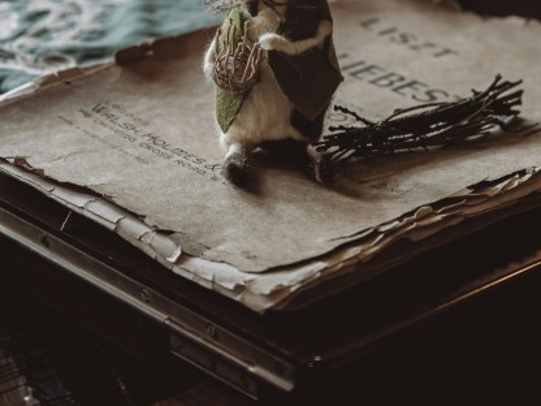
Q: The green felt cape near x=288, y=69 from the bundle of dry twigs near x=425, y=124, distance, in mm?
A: ~86mm
